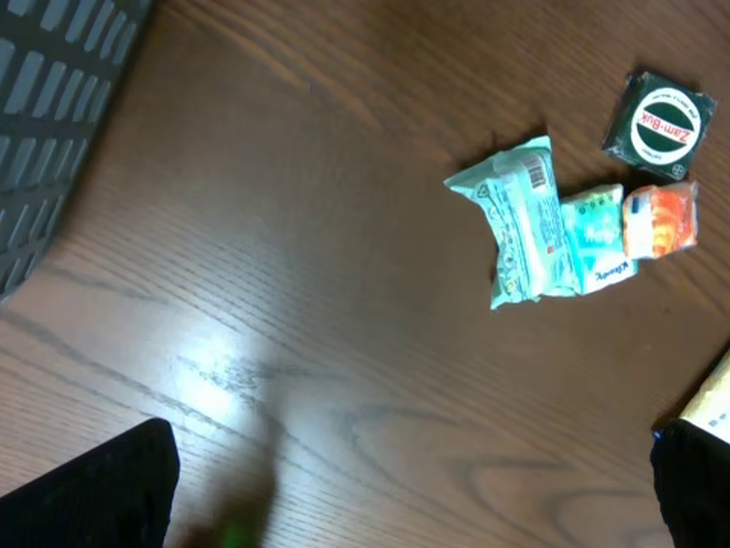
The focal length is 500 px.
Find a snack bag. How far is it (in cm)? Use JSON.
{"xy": [659, 206], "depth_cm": 35.6}
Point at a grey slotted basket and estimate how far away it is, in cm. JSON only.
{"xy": [23, 58], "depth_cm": 20.0}
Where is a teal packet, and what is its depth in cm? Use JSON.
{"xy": [507, 183], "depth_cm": 34.5}
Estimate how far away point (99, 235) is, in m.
0.336
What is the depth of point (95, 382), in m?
0.354
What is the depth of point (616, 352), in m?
0.429
